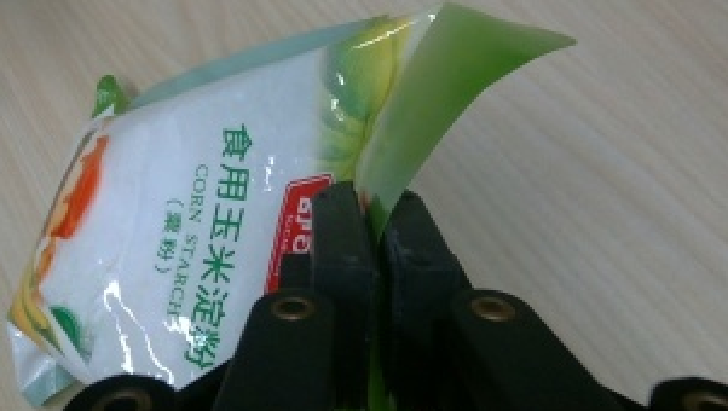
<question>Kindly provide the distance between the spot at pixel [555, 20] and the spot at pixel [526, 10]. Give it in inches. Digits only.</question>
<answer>0.5</answer>
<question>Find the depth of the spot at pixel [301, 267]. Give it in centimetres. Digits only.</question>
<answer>9.2</answer>
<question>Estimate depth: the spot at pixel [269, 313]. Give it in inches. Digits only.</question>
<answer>2.8</answer>
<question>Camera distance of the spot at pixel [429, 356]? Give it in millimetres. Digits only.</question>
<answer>81</answer>
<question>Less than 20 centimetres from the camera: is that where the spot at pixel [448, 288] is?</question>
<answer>yes</answer>
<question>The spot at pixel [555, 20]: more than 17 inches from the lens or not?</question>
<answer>no</answer>
